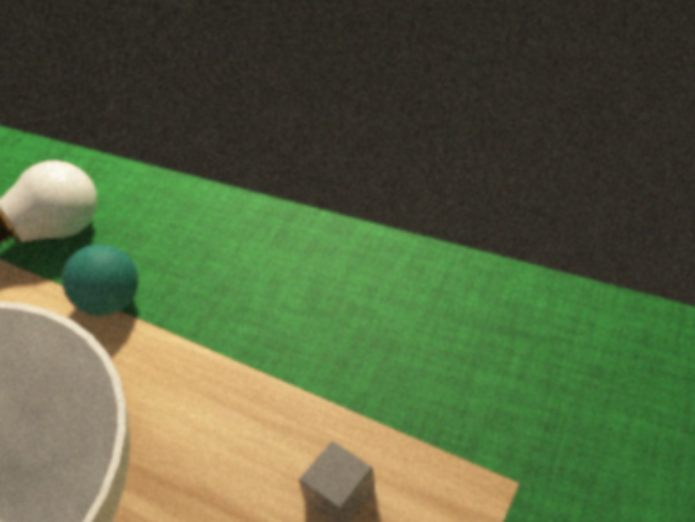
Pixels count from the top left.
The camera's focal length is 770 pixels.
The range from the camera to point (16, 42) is two hundred twenty-eight centimetres.
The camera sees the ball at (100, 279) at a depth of forty-three centimetres.
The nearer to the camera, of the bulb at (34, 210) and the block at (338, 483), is the block.
